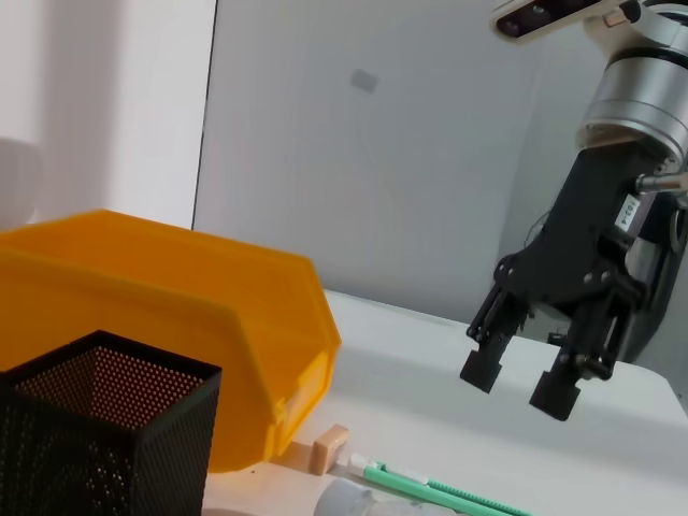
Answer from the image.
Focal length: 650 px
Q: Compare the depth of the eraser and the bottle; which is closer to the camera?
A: the bottle
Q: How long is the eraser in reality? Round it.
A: roughly 4 centimetres
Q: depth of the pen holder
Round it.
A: roughly 33 centimetres
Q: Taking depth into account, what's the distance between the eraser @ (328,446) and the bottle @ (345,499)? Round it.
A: roughly 9 centimetres
